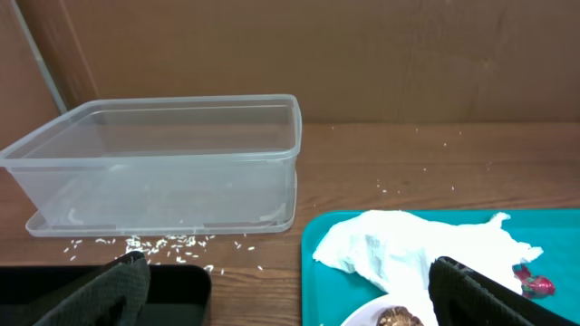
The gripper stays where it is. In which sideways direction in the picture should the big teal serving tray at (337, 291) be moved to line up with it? left
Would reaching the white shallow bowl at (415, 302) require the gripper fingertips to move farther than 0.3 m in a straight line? No.
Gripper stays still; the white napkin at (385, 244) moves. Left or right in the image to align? left
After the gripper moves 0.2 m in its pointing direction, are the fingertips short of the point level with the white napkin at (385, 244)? No.
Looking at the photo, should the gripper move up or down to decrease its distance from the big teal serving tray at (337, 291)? down
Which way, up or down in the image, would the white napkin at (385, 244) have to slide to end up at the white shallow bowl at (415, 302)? down
